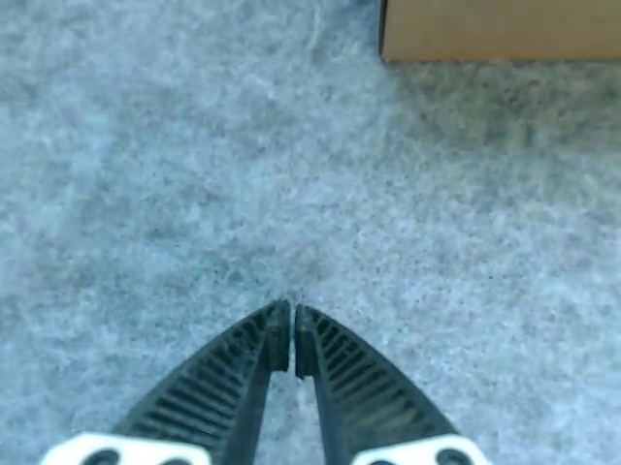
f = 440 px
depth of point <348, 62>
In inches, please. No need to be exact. Roughly 6 inches.
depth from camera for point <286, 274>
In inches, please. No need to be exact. It's 5 inches away.
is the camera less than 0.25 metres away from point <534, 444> Yes.
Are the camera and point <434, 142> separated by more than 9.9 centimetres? Yes.
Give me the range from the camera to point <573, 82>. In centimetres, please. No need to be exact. The camera is 14 centimetres from point <573, 82>.
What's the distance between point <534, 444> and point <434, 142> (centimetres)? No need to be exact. It's about 10 centimetres.
